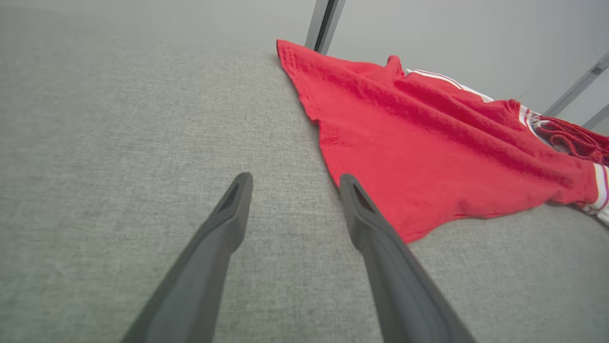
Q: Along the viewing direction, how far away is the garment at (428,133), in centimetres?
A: Around 24.7 centimetres
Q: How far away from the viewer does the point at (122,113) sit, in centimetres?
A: Around 15.8 centimetres
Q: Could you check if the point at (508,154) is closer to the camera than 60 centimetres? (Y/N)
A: Y
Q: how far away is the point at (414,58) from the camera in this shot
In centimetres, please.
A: Around 70.0 centimetres
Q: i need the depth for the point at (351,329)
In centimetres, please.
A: Around 10.7 centimetres
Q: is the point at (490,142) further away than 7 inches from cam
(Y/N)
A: Y
